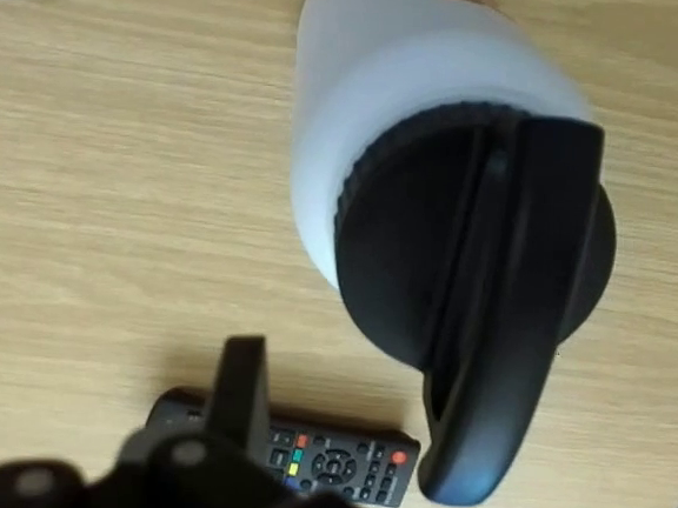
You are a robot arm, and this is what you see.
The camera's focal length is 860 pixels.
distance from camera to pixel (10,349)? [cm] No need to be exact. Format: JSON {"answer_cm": 50}
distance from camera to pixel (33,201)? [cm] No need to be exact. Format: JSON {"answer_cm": 46}
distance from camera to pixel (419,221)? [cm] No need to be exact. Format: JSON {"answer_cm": 20}
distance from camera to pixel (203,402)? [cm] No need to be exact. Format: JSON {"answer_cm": 51}
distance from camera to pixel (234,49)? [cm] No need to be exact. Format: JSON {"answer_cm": 43}
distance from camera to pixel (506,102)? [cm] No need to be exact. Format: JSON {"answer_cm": 22}
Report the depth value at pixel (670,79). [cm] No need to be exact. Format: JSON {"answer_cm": 45}
